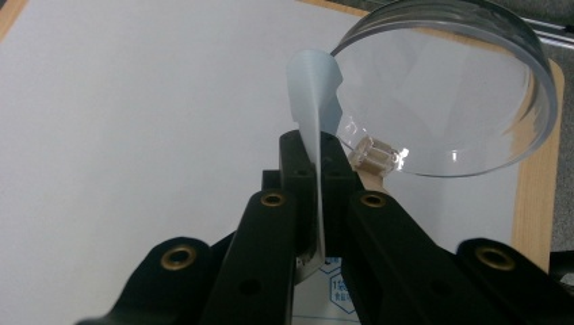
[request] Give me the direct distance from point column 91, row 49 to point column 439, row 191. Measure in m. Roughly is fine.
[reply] 0.36 m.
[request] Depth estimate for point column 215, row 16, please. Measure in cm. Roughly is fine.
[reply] 30 cm.
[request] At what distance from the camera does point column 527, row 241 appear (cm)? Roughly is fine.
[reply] 25 cm.
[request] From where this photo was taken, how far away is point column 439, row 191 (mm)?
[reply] 253 mm.
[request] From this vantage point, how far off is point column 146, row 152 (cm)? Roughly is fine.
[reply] 26 cm.
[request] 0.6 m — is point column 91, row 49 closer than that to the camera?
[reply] Yes.
